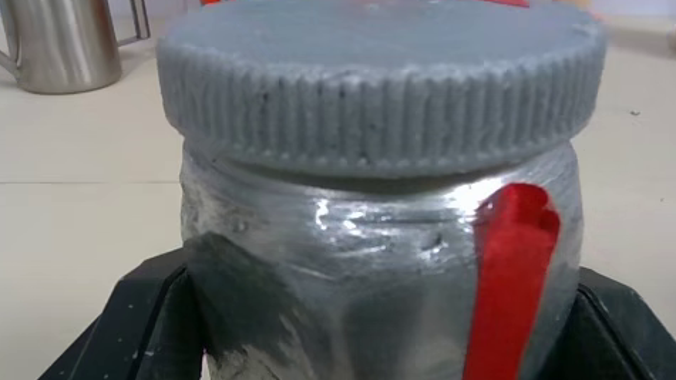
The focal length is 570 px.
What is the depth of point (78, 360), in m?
0.066
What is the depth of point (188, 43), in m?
0.061
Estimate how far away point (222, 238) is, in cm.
6.7
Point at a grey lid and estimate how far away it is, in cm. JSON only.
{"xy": [322, 80], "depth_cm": 5.3}
